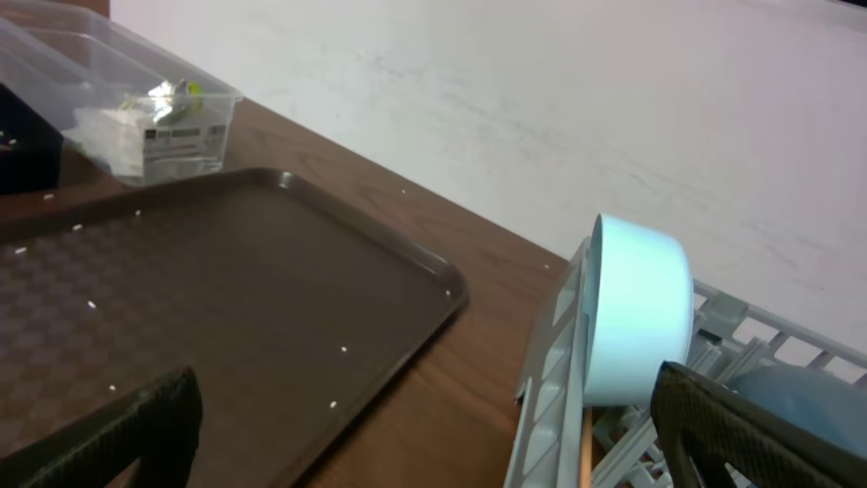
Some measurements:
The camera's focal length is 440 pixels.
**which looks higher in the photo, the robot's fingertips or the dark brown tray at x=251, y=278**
the dark brown tray at x=251, y=278

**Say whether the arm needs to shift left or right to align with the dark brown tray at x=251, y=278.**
left

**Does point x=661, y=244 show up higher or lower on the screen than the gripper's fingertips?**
higher

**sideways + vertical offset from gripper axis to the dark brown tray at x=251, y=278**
154 millimetres to the left, 113 millimetres down

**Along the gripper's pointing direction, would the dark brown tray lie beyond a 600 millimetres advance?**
nope

